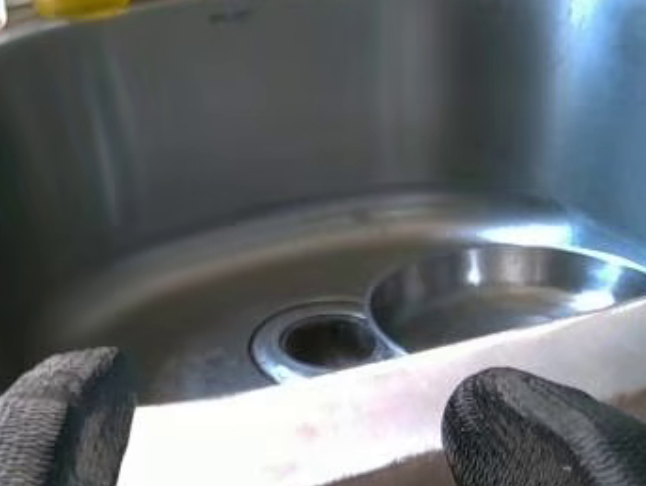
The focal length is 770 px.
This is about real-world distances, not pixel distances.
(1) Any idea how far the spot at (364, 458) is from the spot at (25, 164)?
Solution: 41.2 cm
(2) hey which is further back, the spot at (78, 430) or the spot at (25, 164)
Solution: The spot at (25, 164)
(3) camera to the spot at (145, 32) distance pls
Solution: 53.0 cm
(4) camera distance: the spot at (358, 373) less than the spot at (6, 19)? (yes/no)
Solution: Yes
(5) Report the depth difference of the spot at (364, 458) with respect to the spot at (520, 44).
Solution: -44.0 cm
